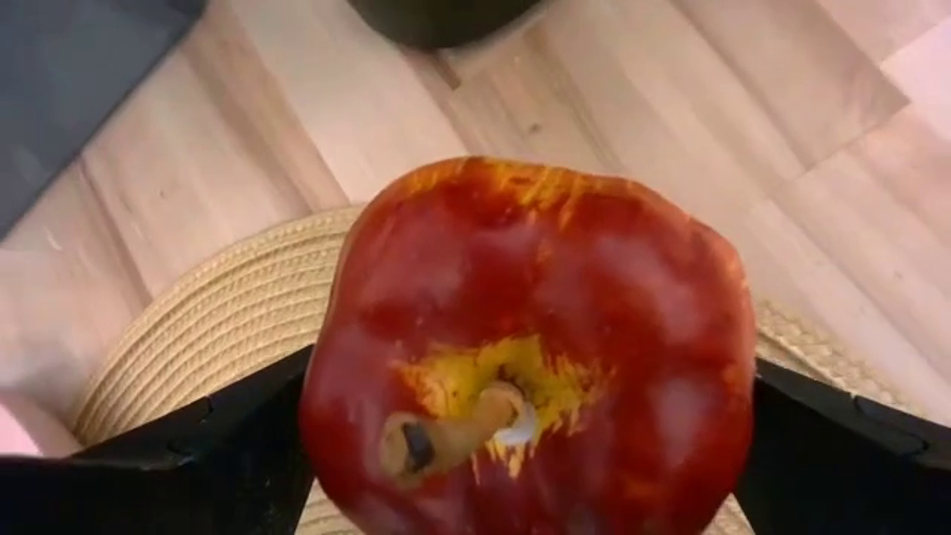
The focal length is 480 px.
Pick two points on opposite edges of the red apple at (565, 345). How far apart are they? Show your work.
Physical size ≈ 6.3 cm
Edges: (317, 345), (754, 345)
Size in pixels = 754 − 317 = 437 px
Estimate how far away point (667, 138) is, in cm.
12.7
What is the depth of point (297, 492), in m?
0.086
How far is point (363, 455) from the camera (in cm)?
6.5
